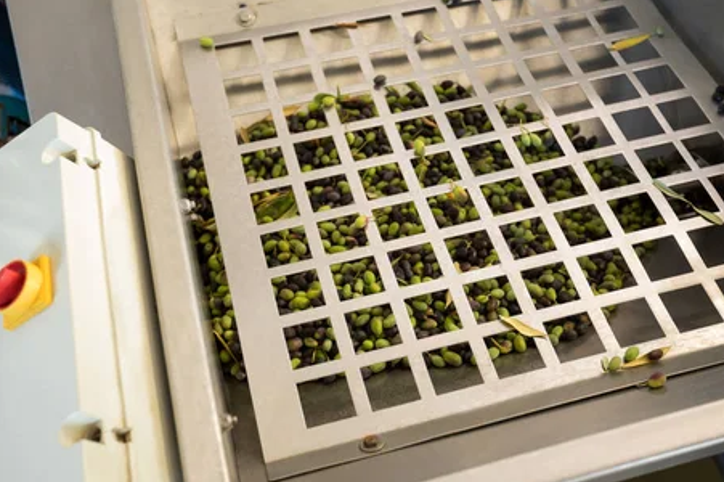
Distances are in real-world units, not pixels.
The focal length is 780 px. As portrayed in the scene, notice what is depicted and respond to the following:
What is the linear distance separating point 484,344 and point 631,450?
0.29 meters

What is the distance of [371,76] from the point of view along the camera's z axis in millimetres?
1271

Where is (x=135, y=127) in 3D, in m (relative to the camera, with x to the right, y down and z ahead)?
(-0.28, -0.14, 0.96)

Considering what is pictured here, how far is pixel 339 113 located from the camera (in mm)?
1271

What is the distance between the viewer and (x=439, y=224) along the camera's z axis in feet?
3.86

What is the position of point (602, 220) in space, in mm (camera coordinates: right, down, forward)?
(379, -32, 1220)

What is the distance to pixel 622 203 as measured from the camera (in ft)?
4.28

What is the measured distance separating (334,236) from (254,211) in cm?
13

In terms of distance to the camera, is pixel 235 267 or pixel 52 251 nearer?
pixel 52 251

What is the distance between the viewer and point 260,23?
1.31 metres

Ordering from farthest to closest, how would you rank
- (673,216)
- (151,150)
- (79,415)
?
(673,216)
(151,150)
(79,415)

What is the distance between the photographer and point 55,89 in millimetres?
1250

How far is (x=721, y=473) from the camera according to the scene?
1.61 meters

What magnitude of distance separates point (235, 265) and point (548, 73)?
67cm

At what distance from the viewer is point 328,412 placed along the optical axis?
108cm

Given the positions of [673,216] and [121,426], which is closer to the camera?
[121,426]

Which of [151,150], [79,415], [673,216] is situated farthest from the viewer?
[673,216]

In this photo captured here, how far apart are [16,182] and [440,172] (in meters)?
0.63

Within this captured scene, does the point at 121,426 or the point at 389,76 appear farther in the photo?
the point at 389,76

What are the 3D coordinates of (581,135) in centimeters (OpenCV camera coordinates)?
(39, -18, 135)

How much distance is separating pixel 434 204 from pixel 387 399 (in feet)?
1.01

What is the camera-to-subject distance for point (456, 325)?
1.09 meters

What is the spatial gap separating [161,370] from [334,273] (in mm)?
343
